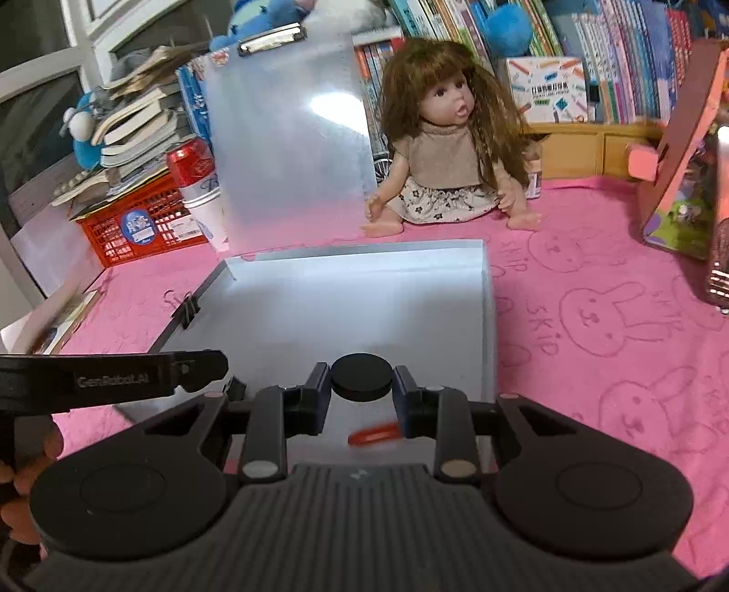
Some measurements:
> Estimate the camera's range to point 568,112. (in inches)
14.2 inches from the camera.
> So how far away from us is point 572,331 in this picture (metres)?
It's roughly 0.230 metres from the lens.
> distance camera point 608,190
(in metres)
It's roughly 0.375 metres from the lens.
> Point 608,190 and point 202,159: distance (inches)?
roughly 22.7 inches
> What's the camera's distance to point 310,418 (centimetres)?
It's about 9.4 centimetres away.
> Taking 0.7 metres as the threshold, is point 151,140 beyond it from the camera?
No
